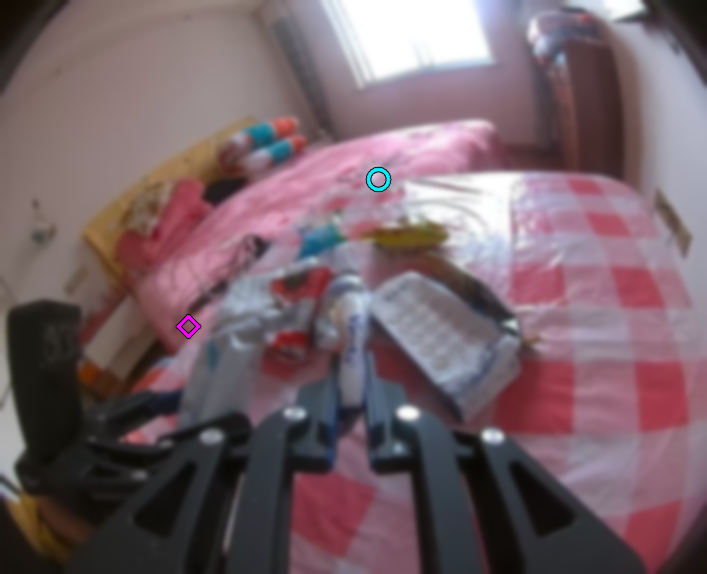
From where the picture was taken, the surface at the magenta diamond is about 596 millimetres away.
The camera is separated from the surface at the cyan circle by 805 millimetres.
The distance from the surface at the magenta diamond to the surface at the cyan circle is 696 millimetres.
